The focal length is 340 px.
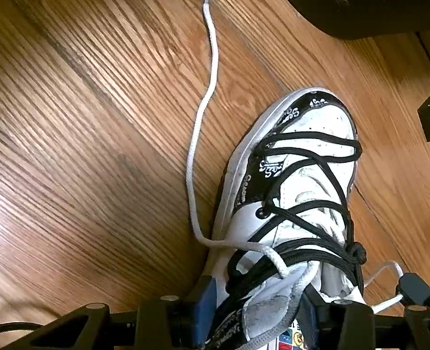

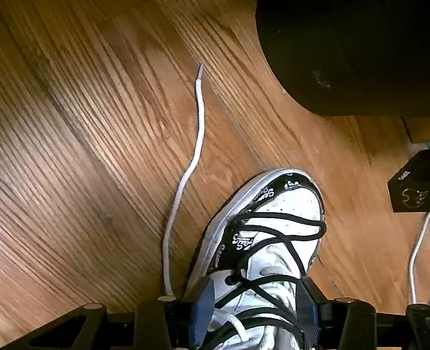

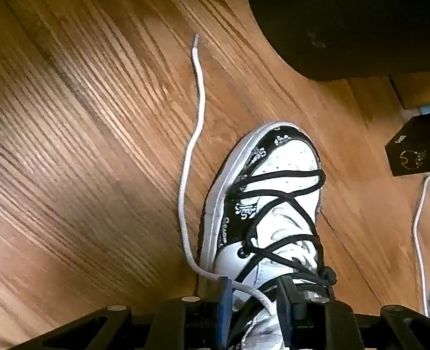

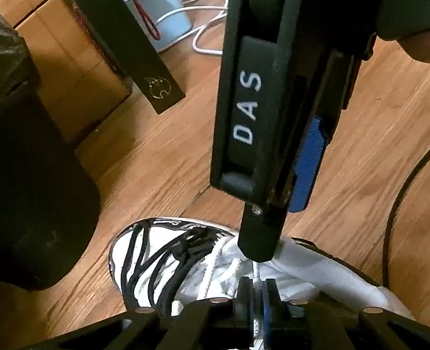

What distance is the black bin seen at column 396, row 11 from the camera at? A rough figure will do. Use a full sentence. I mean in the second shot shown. The distance from the camera to the black bin seen at column 396, row 11 is 21cm.
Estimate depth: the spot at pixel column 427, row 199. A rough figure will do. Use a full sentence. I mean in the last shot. The range from the camera to the spot at pixel column 427, row 199 is 26cm.
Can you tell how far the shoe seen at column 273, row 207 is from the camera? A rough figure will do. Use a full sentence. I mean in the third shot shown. From the lens, the shoe seen at column 273, row 207 is about 23cm away.
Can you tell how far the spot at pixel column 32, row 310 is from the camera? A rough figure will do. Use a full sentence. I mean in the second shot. By my estimate, the spot at pixel column 32, row 310 is 20cm from the camera.
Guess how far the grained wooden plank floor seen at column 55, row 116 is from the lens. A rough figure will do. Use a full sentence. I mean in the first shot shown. From the lens, the grained wooden plank floor seen at column 55, row 116 is about 20cm away.
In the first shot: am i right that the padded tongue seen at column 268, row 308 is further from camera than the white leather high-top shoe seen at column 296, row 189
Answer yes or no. no
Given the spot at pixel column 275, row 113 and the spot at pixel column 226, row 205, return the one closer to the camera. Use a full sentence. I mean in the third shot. Of the spot at pixel column 275, row 113 and the spot at pixel column 226, row 205, the lower depth value goes to the spot at pixel column 226, row 205.
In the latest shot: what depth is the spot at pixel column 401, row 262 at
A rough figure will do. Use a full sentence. By my estimate, the spot at pixel column 401, row 262 is 24cm from the camera.
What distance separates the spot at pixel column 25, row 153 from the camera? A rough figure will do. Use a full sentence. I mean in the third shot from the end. Along the camera's viewing axis, the spot at pixel column 25, row 153 is 21cm out.
